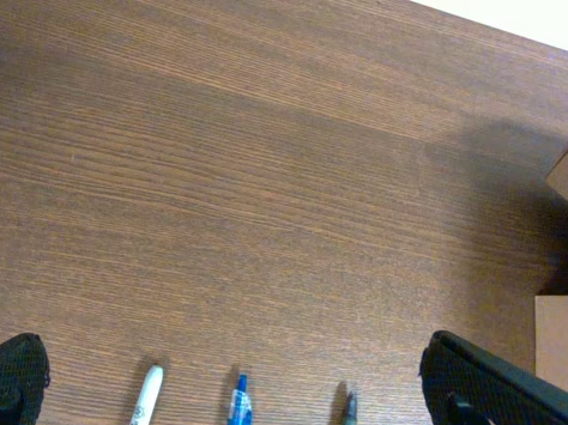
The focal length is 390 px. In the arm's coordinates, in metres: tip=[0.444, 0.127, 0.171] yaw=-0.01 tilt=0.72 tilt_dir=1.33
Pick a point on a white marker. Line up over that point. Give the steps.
White marker: at (150, 389)
Going straight down, the gripper lands at: (187, 326)
Offset right in the image ≈ -0.023 m
Offset up in the image ≈ -0.038 m
Image right, in the arm's axes = (cos(yaw), sin(yaw)) = (cos(-0.01), sin(-0.01)) = (1.000, -0.010)
Image up, in the arm's axes = (-sin(yaw), cos(yaw)) = (0.010, 1.000)
Move = offset right × image right + offset up × image up = -0.023 × (1.000, -0.010) + (-0.038) × (0.010, 1.000) = (-0.023, -0.038) m
New position = tip + move = (0.444, 0.127) + (-0.023, -0.038) = (0.421, 0.089) m
Distance to move = √((-0.023)² + (-0.038)²) = 0.044 m
Lined up before the move (within 0.02 m)? 0.044 ≥ 0.02, so no
